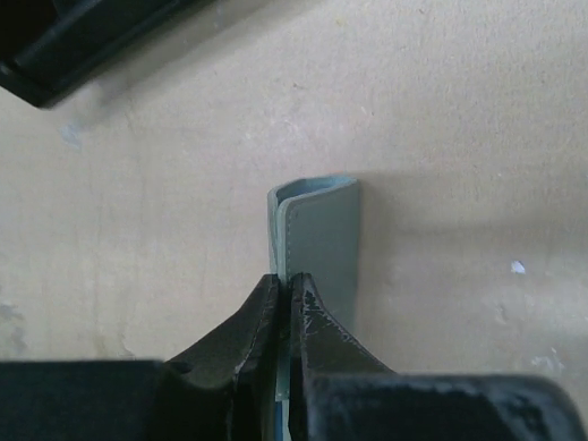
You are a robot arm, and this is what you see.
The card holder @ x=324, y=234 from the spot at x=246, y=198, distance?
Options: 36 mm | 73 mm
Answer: 73 mm
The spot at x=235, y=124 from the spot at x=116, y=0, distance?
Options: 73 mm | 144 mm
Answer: 73 mm
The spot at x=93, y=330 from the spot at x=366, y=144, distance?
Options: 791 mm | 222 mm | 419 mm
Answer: 222 mm
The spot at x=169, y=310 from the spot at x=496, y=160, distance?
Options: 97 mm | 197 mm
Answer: 197 mm
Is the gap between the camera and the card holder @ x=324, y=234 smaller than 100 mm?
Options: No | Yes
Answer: No
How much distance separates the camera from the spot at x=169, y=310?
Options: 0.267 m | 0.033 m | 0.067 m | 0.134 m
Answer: 0.267 m
